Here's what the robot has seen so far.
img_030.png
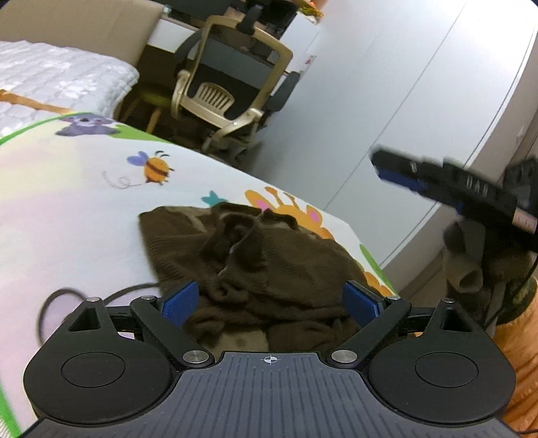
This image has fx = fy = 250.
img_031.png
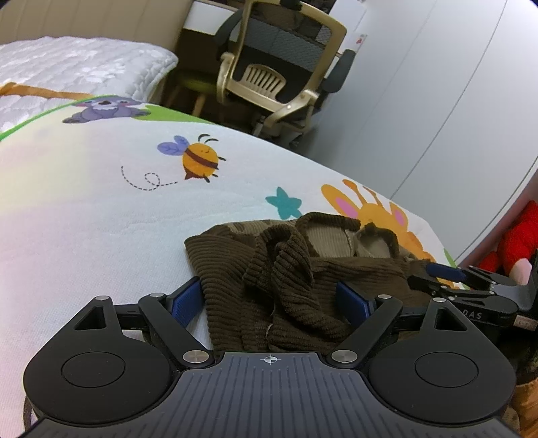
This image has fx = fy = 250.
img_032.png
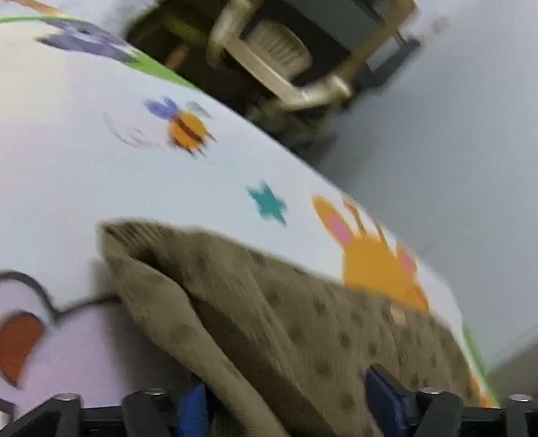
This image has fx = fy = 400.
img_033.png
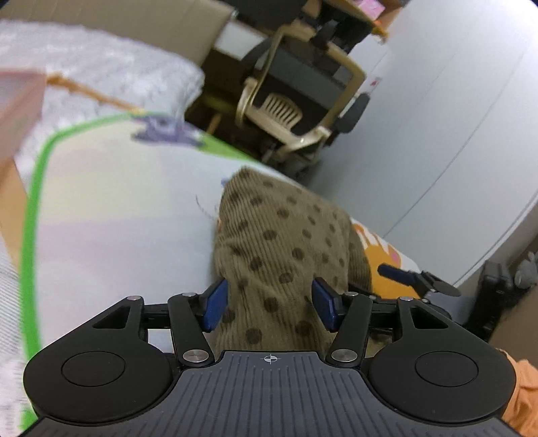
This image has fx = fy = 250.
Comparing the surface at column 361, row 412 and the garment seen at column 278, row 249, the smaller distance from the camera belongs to the surface at column 361, row 412.
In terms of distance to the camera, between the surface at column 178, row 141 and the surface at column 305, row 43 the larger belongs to the surface at column 305, row 43.
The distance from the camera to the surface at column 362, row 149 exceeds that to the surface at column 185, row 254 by 1.12m.
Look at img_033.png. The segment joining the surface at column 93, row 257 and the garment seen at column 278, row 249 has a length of 0.14m.
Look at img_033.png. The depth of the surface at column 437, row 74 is 0.92m.
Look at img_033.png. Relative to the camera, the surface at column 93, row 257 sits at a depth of 0.15m.
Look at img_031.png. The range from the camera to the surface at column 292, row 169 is 0.33m.
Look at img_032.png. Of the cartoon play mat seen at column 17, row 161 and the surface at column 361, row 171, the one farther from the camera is the surface at column 361, row 171.
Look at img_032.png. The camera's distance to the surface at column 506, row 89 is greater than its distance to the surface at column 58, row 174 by 0.81m.
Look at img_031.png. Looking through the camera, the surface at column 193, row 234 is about 0.19m away.
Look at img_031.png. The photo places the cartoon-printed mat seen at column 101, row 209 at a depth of 0.16m.
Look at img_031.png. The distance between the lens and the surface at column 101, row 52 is 0.52m.
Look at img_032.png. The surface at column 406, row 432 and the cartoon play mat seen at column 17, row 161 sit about 0.26m from each other.
